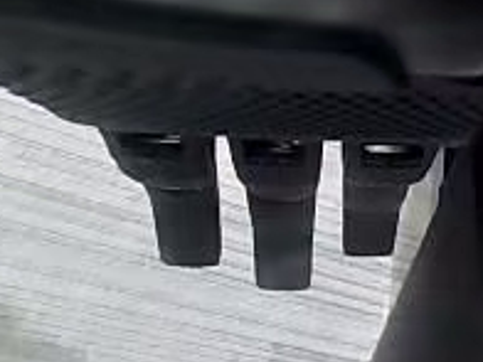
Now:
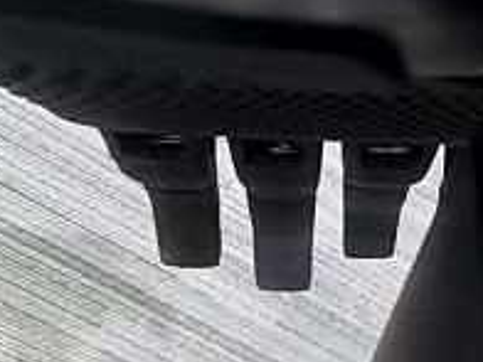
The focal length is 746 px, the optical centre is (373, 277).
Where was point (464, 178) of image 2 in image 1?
on the gripper
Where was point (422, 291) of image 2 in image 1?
on the gripper
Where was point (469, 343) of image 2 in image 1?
on the gripper
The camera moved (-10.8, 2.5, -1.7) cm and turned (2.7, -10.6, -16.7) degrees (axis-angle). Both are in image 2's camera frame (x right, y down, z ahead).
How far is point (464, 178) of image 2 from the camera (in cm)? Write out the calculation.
In image 1: it moves with the camera, so can't triangulate
Depth by eye ≈ 7.5 cm
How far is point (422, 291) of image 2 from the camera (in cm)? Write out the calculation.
In image 1: it moves with the camera, so can't triangulate
Depth by eye ≈ 8.0 cm
